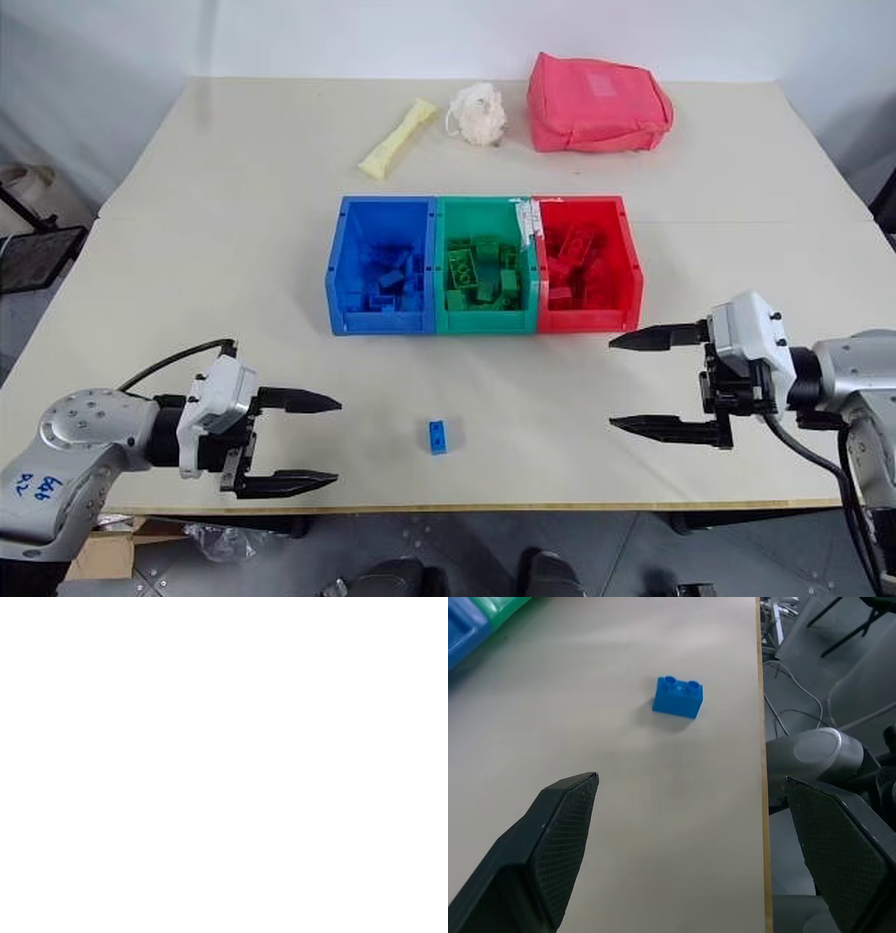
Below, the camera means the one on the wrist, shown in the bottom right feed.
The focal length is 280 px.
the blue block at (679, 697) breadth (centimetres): 3
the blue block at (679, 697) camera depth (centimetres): 18
